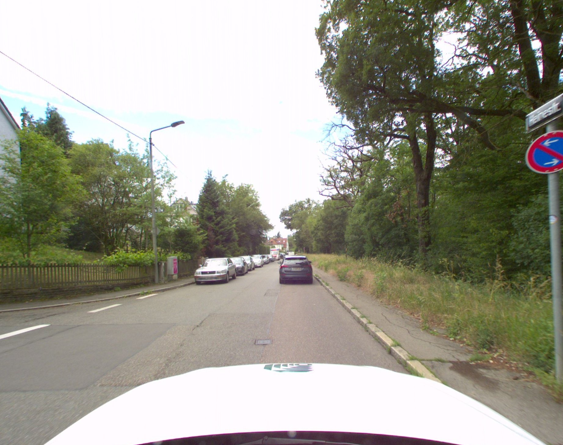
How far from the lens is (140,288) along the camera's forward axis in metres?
13.2

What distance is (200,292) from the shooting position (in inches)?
480

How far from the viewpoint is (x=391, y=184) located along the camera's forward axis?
2295 centimetres

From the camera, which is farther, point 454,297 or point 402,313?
point 402,313

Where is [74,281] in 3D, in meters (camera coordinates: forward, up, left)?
(11.29, -2.24, 7.96)

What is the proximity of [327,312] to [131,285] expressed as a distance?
32.0 ft

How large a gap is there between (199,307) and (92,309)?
10.4 ft

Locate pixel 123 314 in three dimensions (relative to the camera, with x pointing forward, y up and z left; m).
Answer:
(7.62, -2.39, 4.15)

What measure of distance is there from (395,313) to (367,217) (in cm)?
1630

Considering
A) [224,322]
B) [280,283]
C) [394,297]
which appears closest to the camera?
[224,322]

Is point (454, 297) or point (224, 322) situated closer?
point (454, 297)

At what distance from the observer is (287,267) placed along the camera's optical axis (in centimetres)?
1417

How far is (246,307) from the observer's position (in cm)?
843

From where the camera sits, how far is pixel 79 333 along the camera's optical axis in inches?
229

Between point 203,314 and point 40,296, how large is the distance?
6.48m

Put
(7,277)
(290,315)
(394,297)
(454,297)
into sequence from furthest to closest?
(7,277)
(394,297)
(290,315)
(454,297)

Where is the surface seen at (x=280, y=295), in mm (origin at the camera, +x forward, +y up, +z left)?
(10793, -2681, 35)

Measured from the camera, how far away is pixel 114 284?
1234cm

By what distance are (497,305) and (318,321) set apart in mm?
3362

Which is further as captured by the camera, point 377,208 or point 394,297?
point 377,208

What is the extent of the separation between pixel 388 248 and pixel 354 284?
11.9 m

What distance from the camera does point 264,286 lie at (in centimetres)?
1382

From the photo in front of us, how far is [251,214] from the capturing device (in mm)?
46832
